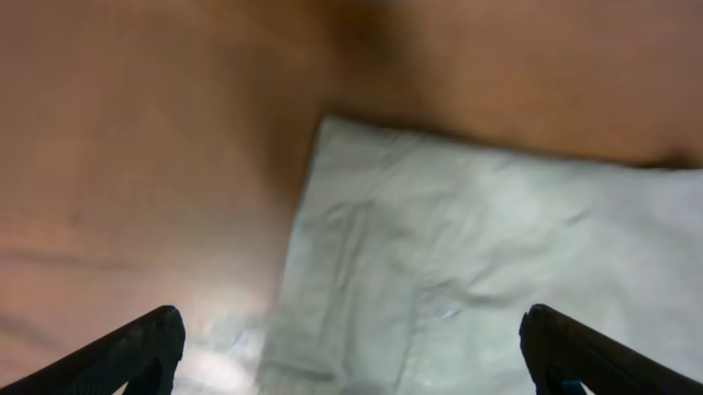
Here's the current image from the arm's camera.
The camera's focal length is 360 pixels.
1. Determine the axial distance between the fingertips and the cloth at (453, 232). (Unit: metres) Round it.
Still 0.19 m.
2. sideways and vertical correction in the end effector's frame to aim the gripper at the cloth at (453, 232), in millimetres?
Move the gripper 85 mm to the right and 88 mm down.
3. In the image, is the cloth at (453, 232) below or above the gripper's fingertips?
The cloth at (453, 232) appears above the gripper's fingertips in the image.
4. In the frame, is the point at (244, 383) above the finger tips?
No.
